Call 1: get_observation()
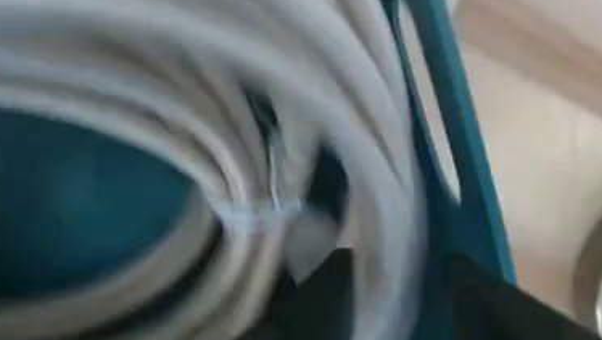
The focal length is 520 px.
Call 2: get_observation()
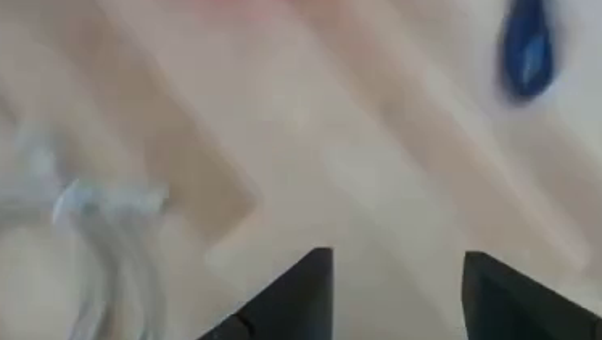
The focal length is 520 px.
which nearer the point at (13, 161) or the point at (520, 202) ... the point at (520, 202)
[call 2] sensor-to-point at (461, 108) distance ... 30.4 cm
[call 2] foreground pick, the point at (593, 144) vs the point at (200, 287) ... the point at (593, 144)
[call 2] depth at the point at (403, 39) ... 31.3 cm
